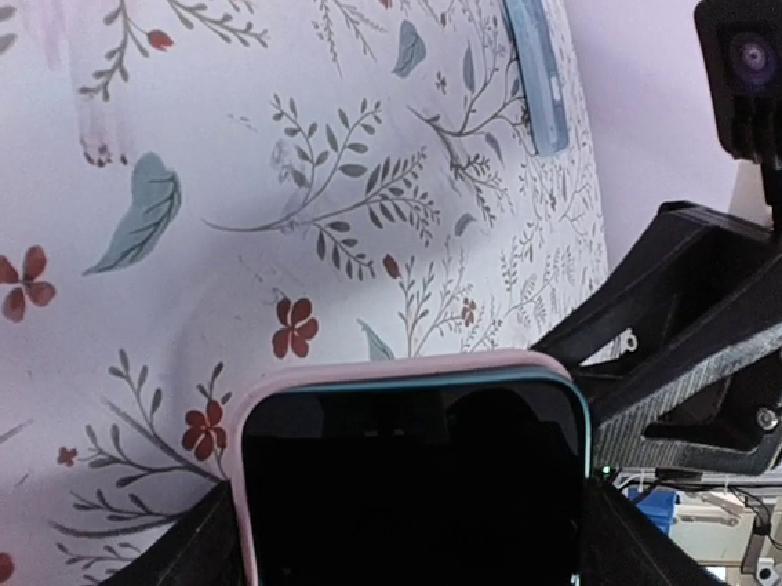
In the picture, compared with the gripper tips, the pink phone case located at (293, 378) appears higher.
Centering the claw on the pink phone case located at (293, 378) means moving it 2.3 cm left and 3.3 cm up.
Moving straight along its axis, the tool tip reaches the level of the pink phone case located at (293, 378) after 0.6 cm.
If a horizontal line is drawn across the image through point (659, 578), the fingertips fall above it.
